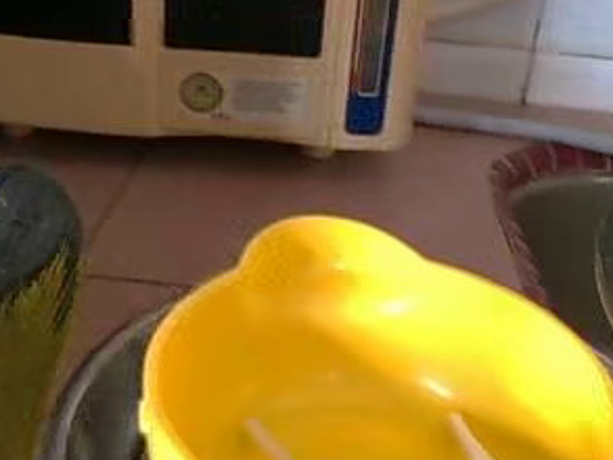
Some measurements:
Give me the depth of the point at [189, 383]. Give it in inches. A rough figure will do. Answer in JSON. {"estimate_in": 8}
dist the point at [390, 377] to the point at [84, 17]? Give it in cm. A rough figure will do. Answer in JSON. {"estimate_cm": 22}
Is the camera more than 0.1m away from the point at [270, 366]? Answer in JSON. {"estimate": true}
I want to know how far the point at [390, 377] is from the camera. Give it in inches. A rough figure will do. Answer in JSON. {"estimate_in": 10}
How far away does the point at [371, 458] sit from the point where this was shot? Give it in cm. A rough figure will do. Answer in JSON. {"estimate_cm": 23}
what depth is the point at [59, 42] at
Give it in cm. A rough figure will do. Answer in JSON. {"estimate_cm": 37}
